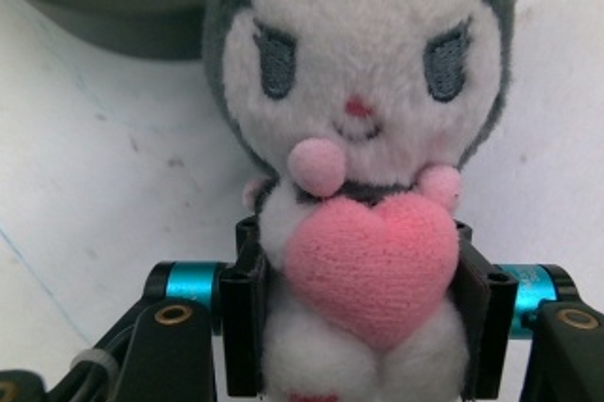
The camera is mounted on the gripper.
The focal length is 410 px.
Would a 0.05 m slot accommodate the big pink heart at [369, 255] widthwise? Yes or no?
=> Yes
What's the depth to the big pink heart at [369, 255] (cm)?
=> The camera is 5.4 cm from the big pink heart at [369, 255].
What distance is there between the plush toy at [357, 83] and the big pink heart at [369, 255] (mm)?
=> About 23 mm, straight-line.
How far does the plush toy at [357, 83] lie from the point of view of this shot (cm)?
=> Approximately 5.5 cm.
